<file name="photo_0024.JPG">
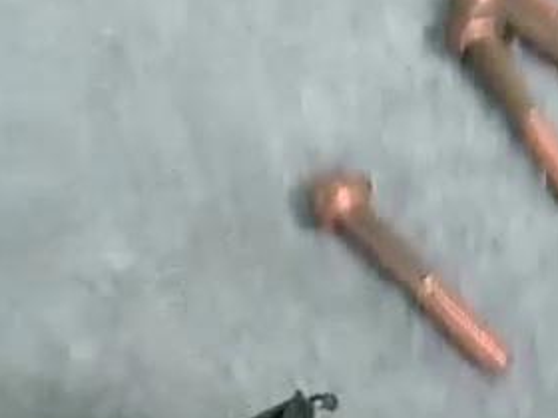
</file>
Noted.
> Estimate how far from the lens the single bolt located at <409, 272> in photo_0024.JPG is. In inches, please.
9.7in
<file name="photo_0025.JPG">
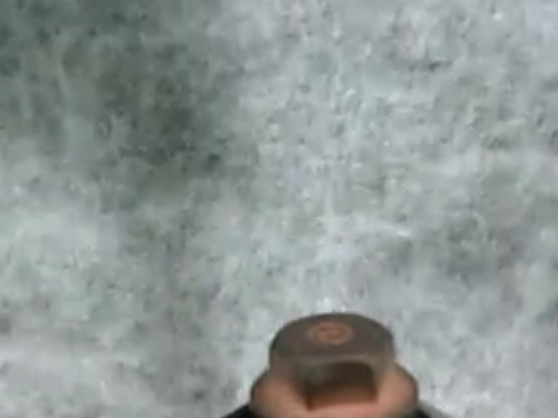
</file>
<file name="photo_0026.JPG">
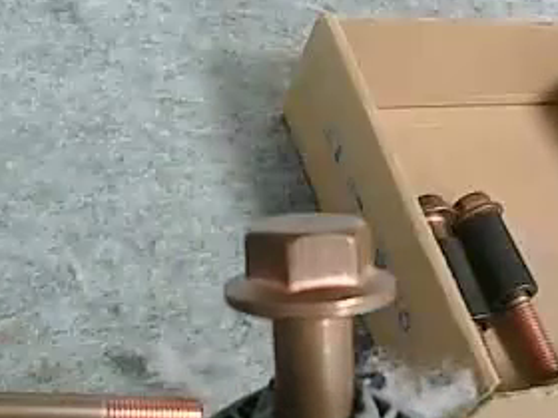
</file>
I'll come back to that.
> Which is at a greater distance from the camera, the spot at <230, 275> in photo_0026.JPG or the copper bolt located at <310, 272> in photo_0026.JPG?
the spot at <230, 275> in photo_0026.JPG
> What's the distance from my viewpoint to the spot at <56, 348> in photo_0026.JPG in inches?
10.7in
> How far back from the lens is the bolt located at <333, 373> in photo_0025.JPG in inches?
4.4in
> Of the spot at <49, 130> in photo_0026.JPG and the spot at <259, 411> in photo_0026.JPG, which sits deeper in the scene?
the spot at <49, 130> in photo_0026.JPG
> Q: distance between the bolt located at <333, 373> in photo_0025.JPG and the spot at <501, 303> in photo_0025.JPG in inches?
2.3in
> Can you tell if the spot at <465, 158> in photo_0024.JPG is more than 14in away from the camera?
no
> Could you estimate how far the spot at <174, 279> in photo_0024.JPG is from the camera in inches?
10.2in
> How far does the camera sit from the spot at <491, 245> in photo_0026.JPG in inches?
12.6in
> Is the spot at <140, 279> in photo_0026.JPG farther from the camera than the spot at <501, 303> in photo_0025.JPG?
yes
